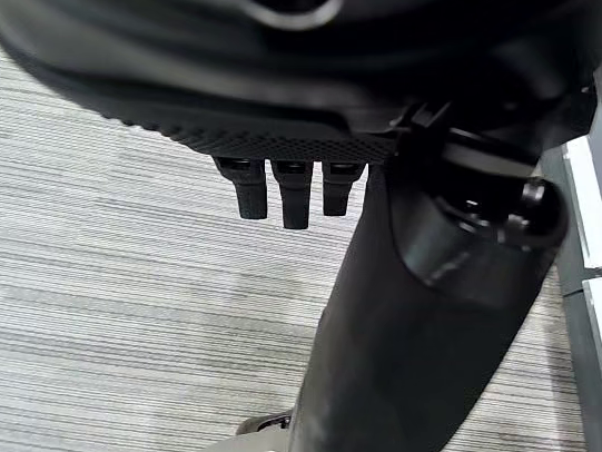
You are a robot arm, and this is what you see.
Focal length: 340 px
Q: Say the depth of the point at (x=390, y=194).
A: About 2.5 in.
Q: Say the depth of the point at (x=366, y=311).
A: About 2.7 in.
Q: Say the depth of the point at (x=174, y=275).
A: About 23.7 in.
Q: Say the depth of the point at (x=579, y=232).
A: About 22.9 in.
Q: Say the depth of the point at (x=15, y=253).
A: About 23.8 in.
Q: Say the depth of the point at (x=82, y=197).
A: About 25.6 in.
